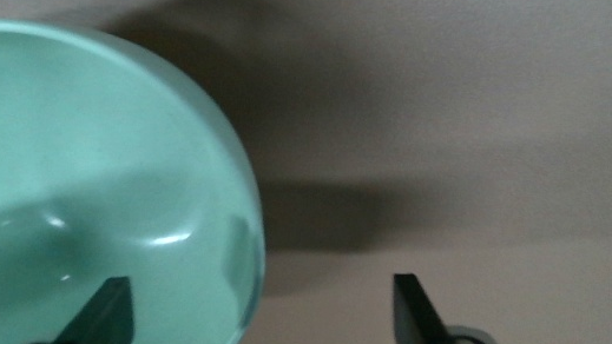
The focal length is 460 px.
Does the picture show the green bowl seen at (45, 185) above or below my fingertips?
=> above
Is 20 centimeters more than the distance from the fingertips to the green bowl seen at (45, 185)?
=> yes
